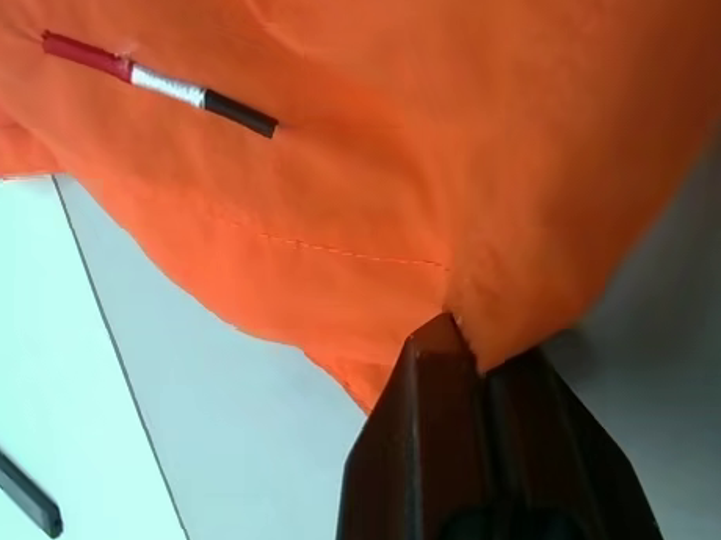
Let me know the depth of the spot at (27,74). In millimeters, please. 157 millimeters
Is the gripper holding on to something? Yes, it is.
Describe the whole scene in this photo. A dark gripper at the bottom is pinching a piece of bright orange fabric, which fills much of the upper part of the view. The fabric has a line of stitching and a small strip of red, white and black on it. Behind it are pale surfaces, with part of a dark object at the lower left edge.
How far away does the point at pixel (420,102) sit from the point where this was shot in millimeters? 88 millimeters
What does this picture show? It shows a dark gripper holding orange fabric with a small red, white and black strip, in front of pale surfaces.
